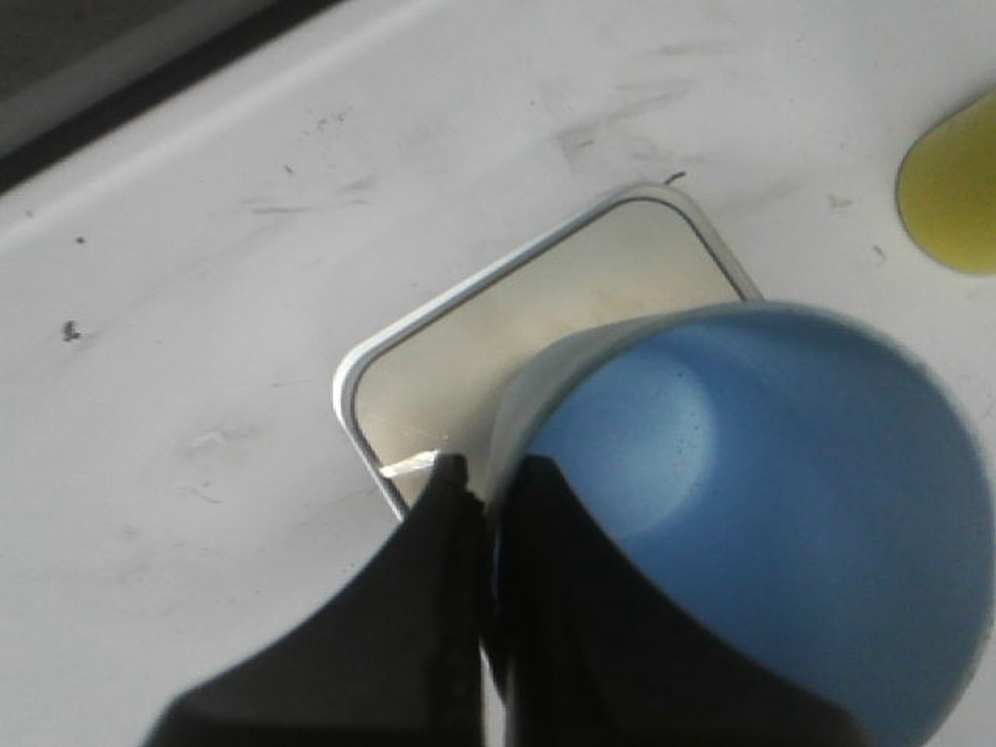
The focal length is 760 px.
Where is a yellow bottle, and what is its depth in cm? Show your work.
Position in the image: (945, 190)
Endpoints: (946, 120), (946, 263)
Span in pixels = 263 - 120 = 143 px
True span ≈ 5.4 cm
Depth = focal length * true span / span in pixels = 760 * 5.4 / 143 = 28.7 cm
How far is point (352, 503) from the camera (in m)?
0.284
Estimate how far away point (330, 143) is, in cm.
30.1
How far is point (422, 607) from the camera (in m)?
0.078
